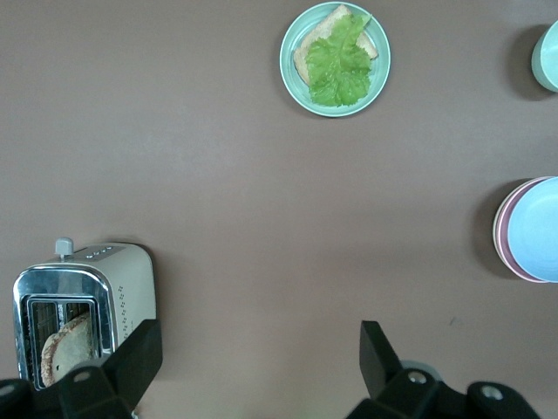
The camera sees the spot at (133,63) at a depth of 627 mm.
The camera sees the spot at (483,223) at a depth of 659 mm.
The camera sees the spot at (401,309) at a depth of 677 mm.
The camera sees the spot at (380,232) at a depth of 660 mm.
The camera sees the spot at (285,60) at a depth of 610 mm.
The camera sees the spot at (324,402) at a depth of 699 mm.
